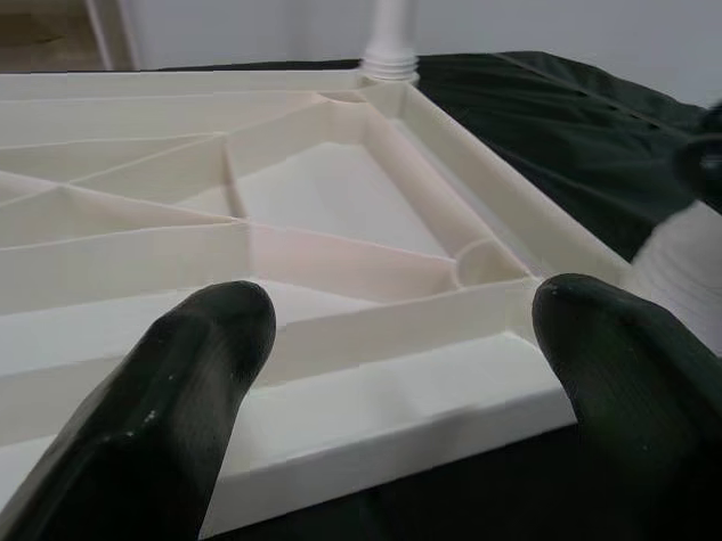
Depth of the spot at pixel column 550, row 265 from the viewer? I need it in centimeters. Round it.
approximately 21 centimeters
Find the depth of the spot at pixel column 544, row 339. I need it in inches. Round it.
approximately 4 inches
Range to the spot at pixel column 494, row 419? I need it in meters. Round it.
approximately 0.14 meters
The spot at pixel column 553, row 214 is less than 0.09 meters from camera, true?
no
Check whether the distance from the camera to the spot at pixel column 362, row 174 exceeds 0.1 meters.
yes
